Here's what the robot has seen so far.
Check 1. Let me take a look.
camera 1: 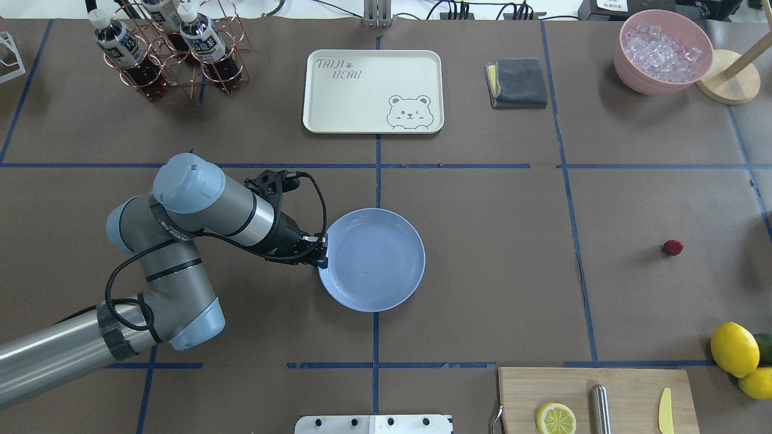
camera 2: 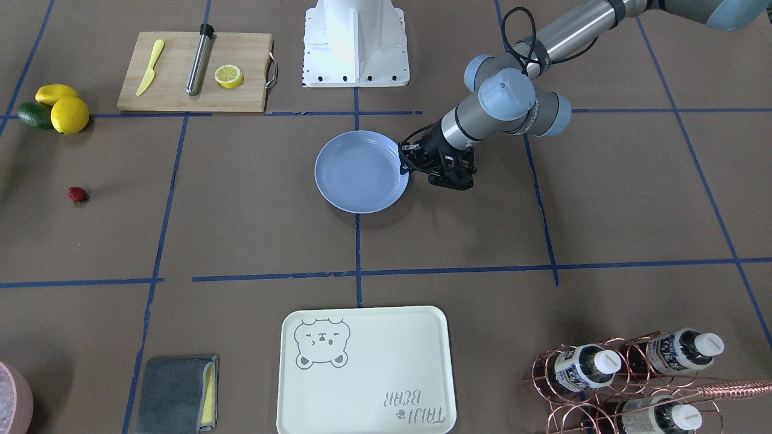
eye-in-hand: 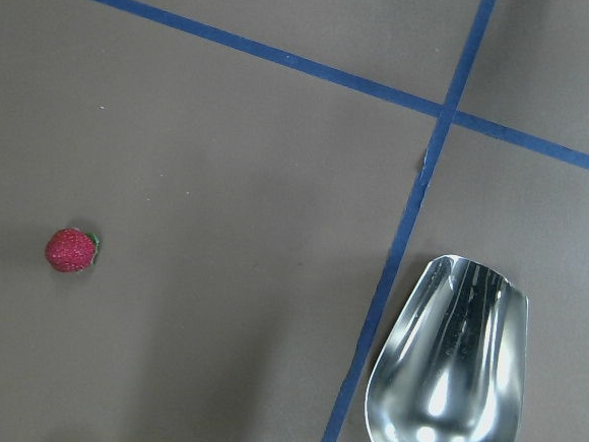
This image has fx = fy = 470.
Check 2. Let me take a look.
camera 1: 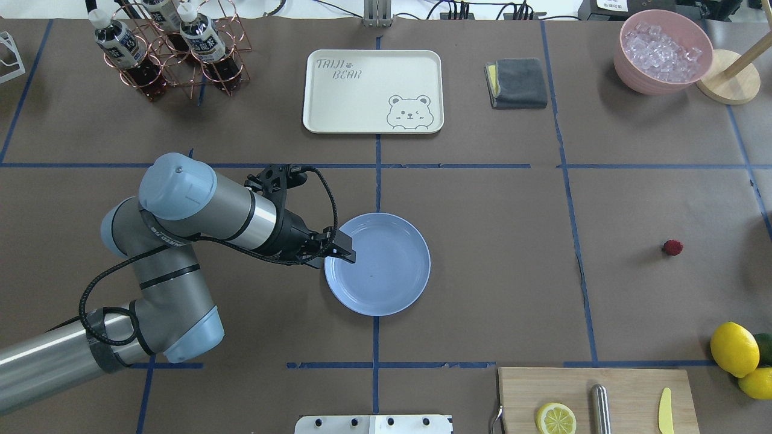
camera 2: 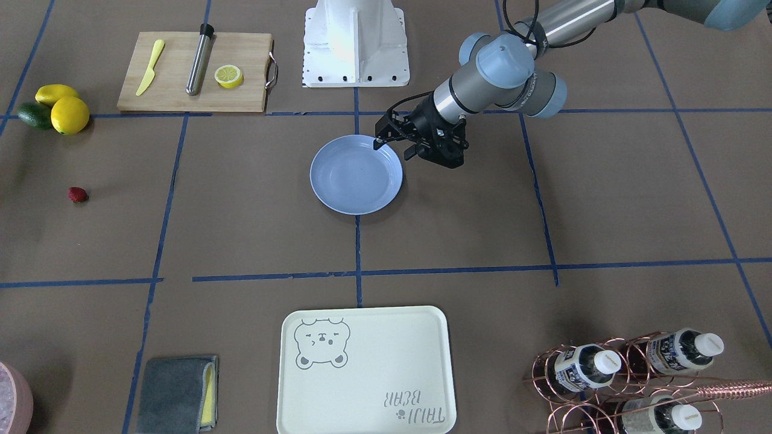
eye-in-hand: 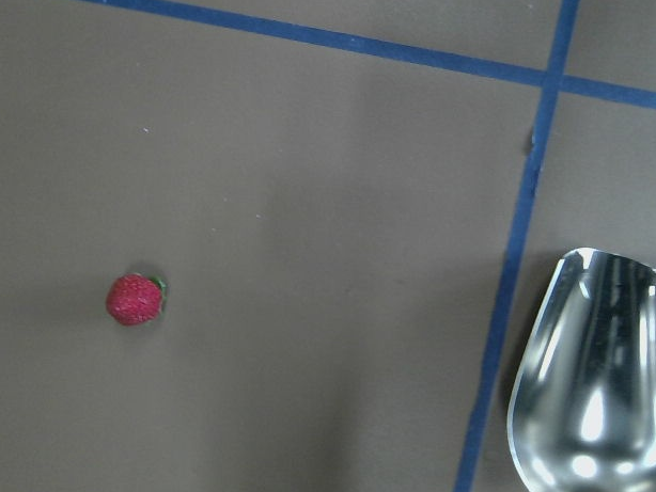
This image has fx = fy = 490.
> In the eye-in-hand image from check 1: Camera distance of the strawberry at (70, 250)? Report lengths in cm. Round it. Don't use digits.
thirty-two centimetres
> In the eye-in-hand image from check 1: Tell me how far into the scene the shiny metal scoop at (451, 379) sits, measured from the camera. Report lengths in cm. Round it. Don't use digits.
thirty-two centimetres
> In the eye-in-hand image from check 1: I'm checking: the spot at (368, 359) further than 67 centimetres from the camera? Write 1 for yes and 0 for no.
0
